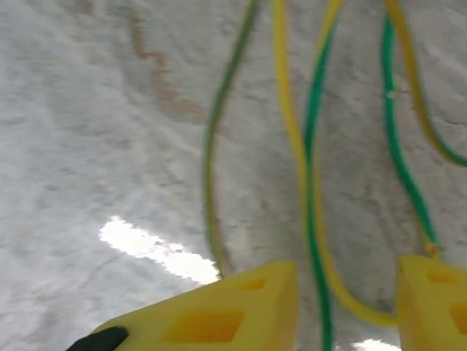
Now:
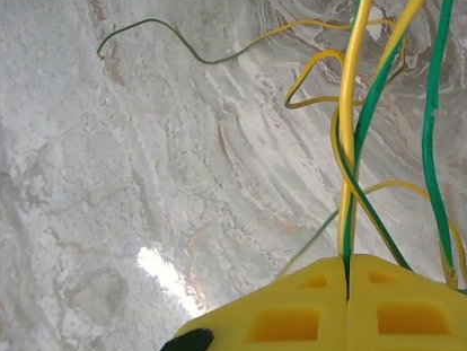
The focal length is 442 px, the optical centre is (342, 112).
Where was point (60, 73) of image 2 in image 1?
out of view
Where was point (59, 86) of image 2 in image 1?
[12, 162]
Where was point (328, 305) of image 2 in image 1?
on the gripper
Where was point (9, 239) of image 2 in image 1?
out of view
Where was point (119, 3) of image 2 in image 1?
out of view
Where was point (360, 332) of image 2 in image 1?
on the gripper
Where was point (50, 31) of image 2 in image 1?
out of view
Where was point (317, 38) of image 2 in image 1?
out of view
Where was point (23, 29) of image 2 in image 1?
out of view
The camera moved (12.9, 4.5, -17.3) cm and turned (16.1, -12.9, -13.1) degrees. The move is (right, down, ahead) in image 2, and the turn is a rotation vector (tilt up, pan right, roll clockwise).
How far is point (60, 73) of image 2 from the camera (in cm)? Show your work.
Match in image 1: out of view, so can't triangulate
Depth by eye ≈ 29.4 cm
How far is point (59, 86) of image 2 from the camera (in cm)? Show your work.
Match in image 1: (12, 162)
Lens distortion: small
Without the rotation = (12, 162) rotated by (-16.1, 12.9, 13.1) degrees = (120, 218)
Parallax in y = 218 - 86 = 132 px
Pixels from centre = 218 - 112 = 106 px
Depth = (focal length * move down - pixels from centre * move ahead) / parallax = (442 * 4.5 - 106 * (-17.3)) / 132 = (1989 - (-1833.8)) / 132 = 3822.8 / 132 = 29.0 cm
